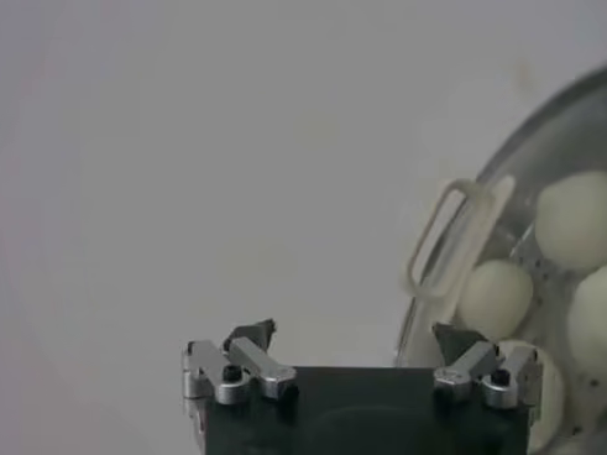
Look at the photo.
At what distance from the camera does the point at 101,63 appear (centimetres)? 66.4 centimeters, roughly.
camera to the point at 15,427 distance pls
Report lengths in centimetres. 62.5 centimeters or so.
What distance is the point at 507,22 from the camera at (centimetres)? About 63.2 centimeters.
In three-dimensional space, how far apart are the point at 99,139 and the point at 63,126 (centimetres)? About 5.8 centimeters apart.
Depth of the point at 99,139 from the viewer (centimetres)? Estimated at 65.8 centimeters.
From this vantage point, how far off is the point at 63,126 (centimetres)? About 66.1 centimeters.
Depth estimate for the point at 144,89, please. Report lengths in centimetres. That's 66.1 centimeters.
